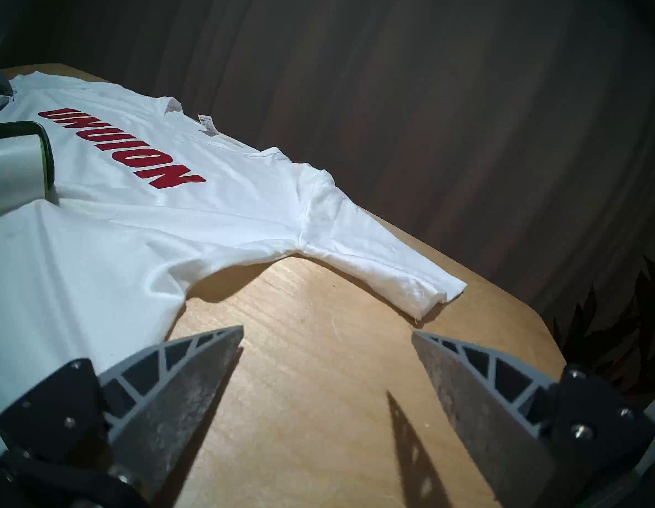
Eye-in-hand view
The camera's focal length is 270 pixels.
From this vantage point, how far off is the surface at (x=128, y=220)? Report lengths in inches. 6.2 inches
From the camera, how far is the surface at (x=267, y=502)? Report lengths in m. 0.076 meters
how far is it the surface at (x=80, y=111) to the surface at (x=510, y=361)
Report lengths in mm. 453 millimeters
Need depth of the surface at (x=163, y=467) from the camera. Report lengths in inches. 2.3 inches
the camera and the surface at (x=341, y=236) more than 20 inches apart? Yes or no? no
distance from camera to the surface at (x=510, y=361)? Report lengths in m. 0.071 meters
